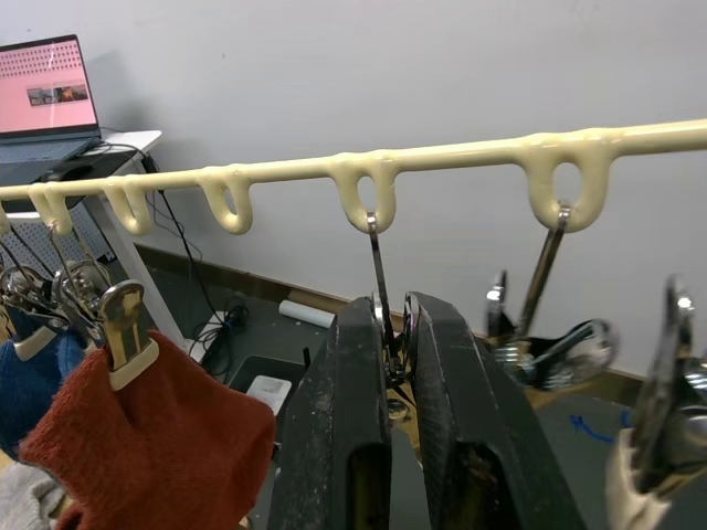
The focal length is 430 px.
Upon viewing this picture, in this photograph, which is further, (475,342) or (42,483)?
(42,483)

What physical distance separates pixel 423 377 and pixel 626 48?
740mm

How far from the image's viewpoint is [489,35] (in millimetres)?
687

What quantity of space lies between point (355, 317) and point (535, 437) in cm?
3.8

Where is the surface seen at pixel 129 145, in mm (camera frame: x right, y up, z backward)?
(-507, 264, -968)

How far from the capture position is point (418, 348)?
0.292 ft

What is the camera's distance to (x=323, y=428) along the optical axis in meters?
0.062

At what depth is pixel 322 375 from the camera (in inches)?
2.81

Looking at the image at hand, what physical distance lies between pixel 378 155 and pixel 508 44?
697mm

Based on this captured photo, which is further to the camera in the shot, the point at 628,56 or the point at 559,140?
the point at 628,56

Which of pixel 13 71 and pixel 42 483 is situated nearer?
pixel 42 483

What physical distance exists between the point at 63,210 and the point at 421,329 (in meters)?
0.154

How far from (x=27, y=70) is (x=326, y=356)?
1301mm

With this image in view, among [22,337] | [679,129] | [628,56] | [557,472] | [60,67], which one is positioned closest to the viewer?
[557,472]

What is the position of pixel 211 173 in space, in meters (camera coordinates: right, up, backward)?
(-0.043, 0.027, -0.131)

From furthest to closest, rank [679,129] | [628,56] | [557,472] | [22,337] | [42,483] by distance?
[628,56] > [42,483] > [22,337] > [679,129] > [557,472]

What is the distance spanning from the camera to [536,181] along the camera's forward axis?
0.345ft

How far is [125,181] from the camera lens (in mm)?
149

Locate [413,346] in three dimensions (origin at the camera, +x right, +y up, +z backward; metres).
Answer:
(0.013, -0.018, -0.092)

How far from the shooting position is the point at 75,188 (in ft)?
0.525

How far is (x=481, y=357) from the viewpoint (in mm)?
74

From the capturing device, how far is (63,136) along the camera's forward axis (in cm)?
103.4
